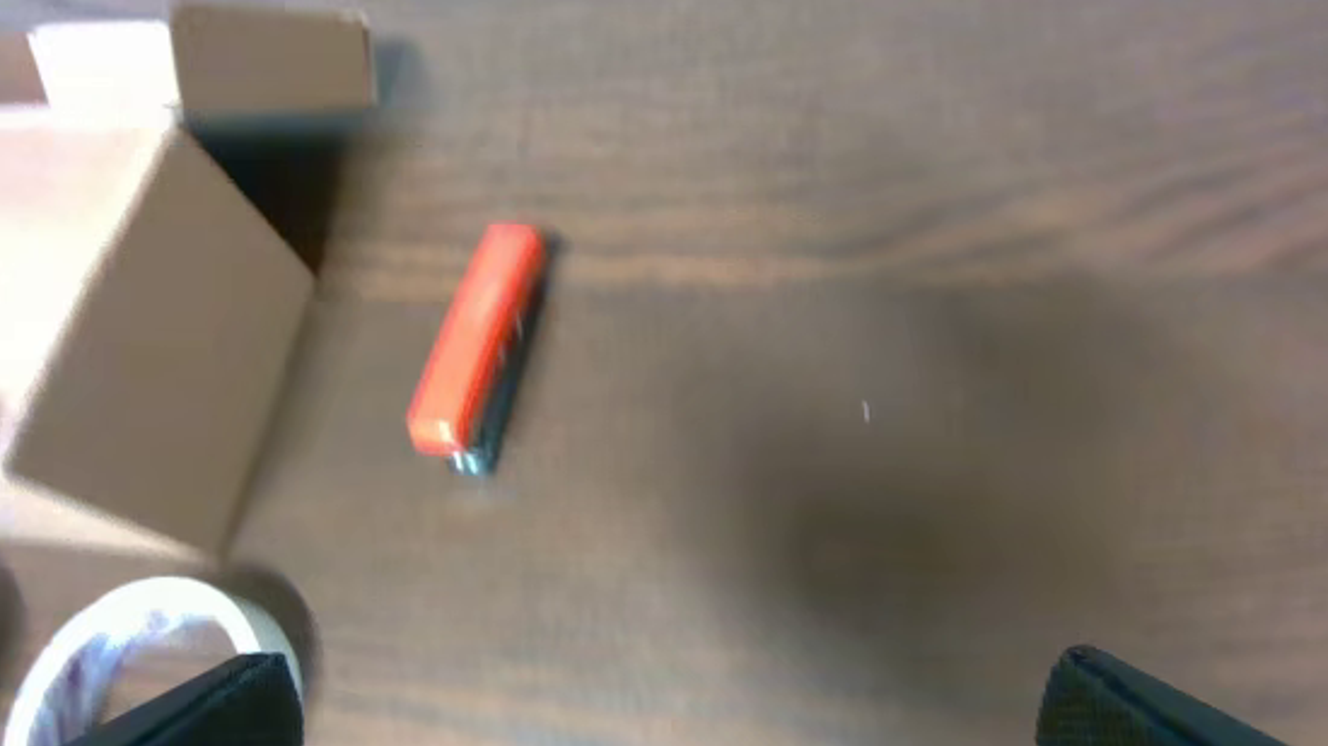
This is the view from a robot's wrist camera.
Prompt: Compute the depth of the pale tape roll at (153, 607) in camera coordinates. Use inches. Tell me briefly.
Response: 11.3 inches from the camera.

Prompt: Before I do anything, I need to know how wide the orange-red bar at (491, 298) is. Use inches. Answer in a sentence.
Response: That'd be about 1.0 inches.

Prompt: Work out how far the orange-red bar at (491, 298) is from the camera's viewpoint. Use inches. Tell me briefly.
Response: 11.8 inches, roughly.

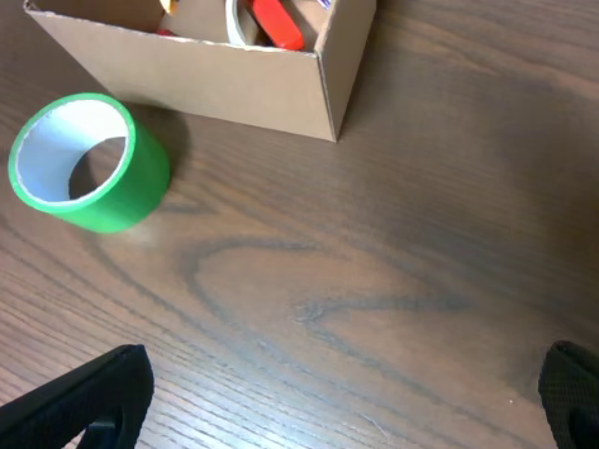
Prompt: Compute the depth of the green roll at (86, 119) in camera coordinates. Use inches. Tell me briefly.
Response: 11.9 inches from the camera.

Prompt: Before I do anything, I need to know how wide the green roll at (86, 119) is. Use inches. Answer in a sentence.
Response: That'd be about 3.9 inches.

